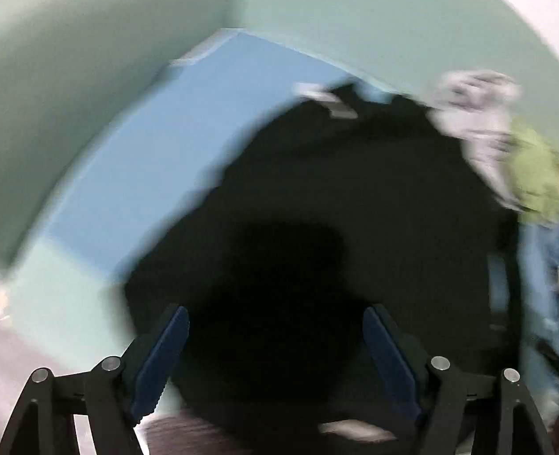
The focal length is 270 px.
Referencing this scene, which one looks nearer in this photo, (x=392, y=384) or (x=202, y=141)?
(x=392, y=384)

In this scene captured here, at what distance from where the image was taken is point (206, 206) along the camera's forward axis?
25.0cm

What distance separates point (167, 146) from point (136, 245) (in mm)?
125

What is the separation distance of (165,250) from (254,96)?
0.264 meters

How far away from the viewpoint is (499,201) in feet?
1.223

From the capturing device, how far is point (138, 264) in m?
0.206

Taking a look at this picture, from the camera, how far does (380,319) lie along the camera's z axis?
0.095m

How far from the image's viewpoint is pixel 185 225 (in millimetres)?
235

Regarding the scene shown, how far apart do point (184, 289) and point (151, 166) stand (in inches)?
5.46

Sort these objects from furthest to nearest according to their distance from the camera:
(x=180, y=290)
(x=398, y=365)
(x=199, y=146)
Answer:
1. (x=199, y=146)
2. (x=180, y=290)
3. (x=398, y=365)

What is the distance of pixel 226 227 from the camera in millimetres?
243

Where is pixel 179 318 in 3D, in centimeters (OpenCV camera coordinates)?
(-4.1, 3.7, 10.2)

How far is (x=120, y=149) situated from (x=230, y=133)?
5.21 inches

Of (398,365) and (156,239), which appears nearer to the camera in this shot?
(398,365)

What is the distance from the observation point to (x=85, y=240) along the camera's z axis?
0.660 feet

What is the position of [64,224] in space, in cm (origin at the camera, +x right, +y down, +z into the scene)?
(-20.8, -0.4, 20.2)

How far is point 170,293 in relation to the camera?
0.201m

